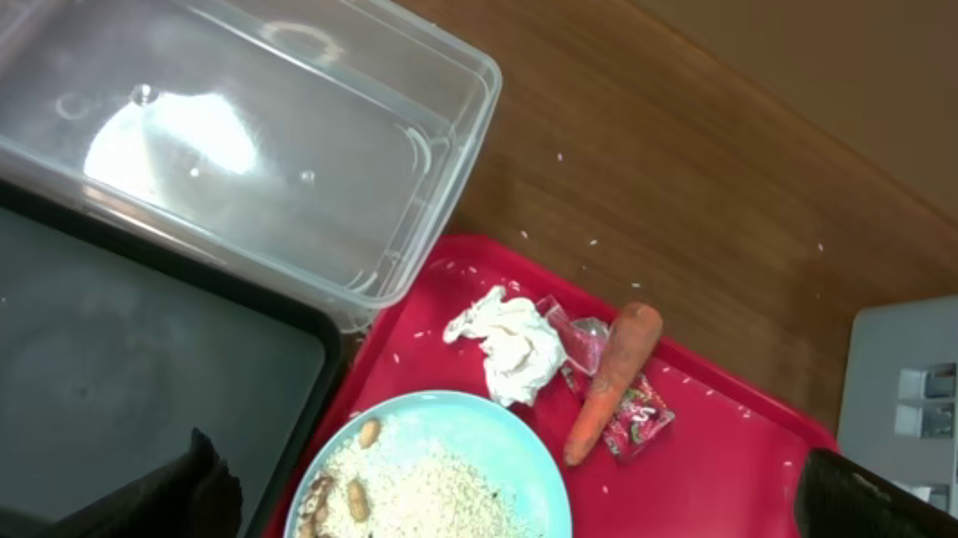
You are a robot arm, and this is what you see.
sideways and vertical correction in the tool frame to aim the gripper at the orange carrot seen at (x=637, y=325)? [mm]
The sideways and vertical offset from the gripper's axis to the orange carrot seen at (x=637, y=325) is 88 millimeters right and 153 millimeters down.
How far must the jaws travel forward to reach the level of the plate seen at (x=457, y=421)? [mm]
Around 248 millimeters forward.
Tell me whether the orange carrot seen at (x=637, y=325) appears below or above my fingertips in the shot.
The orange carrot seen at (x=637, y=325) appears above the fingertips in the shot.
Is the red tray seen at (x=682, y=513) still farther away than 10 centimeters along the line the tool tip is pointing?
Yes.
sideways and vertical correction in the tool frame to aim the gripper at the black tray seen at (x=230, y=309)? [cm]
The alignment correction needed for the black tray seen at (x=230, y=309) in the gripper's own frame is 19.0 centimeters left and 12.0 centimeters down.
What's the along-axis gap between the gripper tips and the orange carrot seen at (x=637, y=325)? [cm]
Approximately 29.9 centimeters.
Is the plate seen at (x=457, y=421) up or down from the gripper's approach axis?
In gripper coordinates, the vertical direction toward the plate seen at (x=457, y=421) is down.
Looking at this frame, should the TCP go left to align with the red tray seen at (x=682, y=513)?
No.
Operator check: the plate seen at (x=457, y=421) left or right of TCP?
The answer is left.
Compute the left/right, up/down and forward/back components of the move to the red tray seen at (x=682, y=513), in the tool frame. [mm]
The TCP reaches the red tray seen at (x=682, y=513) after a tool-frame translation of 127 millimeters right, 292 millimeters down and 250 millimeters forward.
